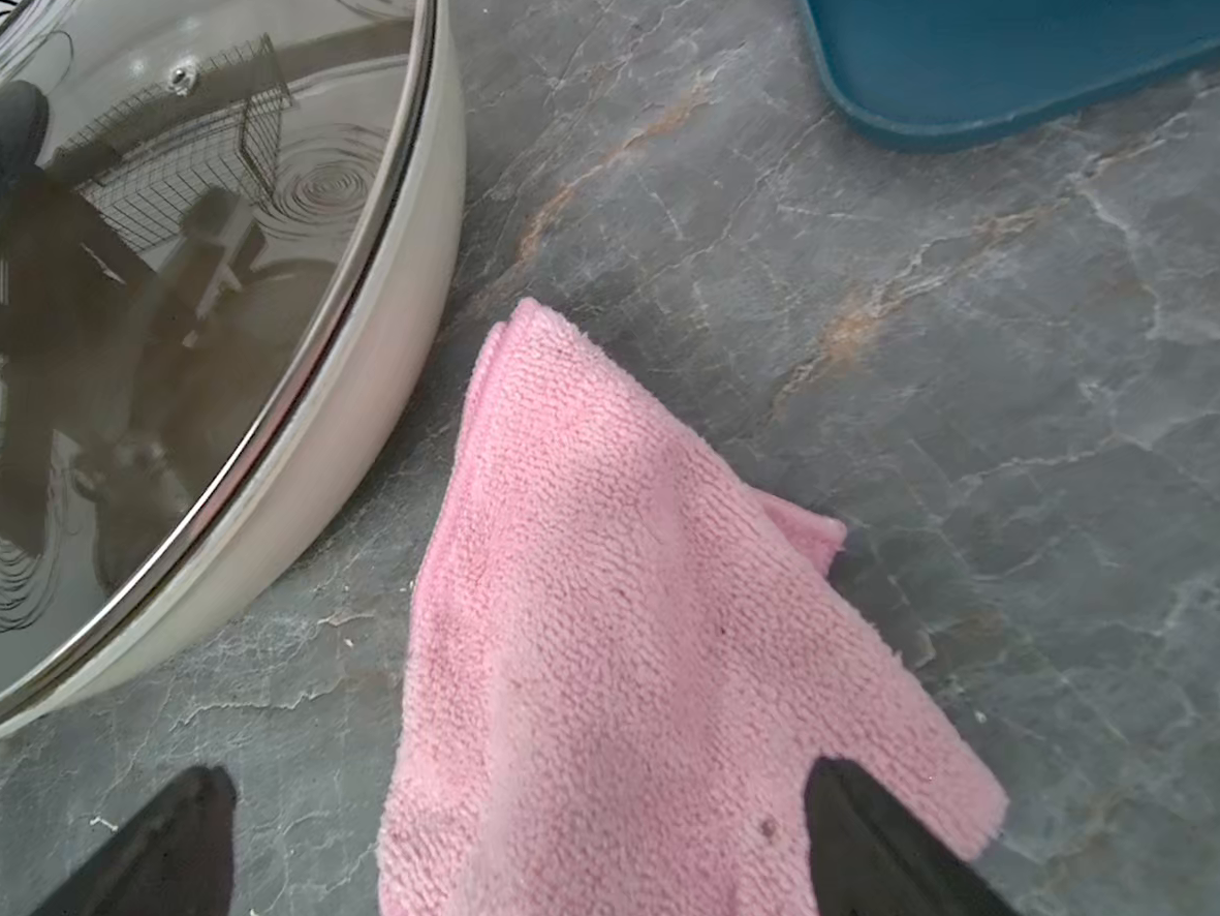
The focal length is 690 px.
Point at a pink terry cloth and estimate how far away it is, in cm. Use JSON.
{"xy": [639, 673], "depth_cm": 15.1}
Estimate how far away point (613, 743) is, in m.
0.146
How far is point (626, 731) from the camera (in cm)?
14.7
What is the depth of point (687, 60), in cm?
24.7
